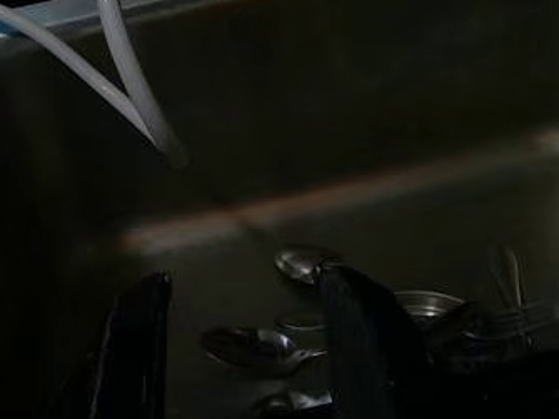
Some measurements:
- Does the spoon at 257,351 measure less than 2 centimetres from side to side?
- No
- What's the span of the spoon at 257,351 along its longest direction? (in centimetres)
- 7.1 centimetres
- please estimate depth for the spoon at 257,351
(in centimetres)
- 45.7 centimetres
